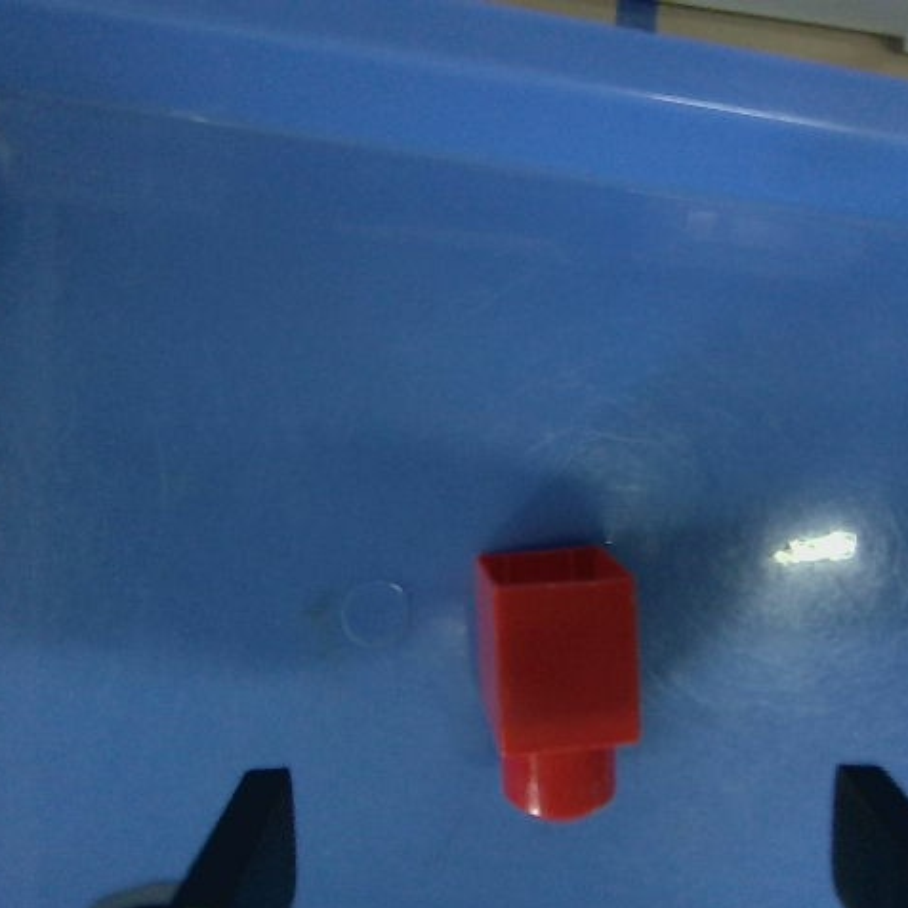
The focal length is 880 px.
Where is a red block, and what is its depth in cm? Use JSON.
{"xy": [556, 609], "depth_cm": 18.7}
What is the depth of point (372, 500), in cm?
21.0
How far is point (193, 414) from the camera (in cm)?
20.1
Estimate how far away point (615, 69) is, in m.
0.18
